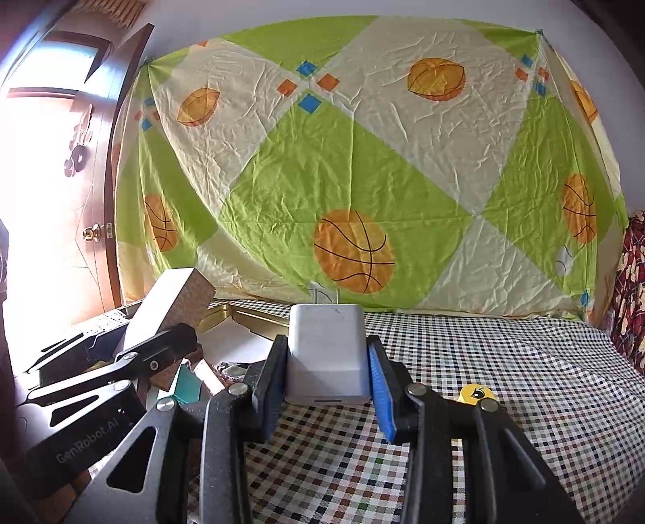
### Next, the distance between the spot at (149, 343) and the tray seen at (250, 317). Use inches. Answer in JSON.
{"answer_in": 11.5}

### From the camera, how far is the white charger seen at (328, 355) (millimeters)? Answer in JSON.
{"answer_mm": 103}

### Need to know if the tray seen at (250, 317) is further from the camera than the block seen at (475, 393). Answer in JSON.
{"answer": true}

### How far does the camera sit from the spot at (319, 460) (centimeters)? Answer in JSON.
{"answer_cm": 16.8}

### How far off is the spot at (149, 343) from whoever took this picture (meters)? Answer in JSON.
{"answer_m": 0.100}

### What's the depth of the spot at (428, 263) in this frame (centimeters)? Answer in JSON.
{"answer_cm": 43.1}

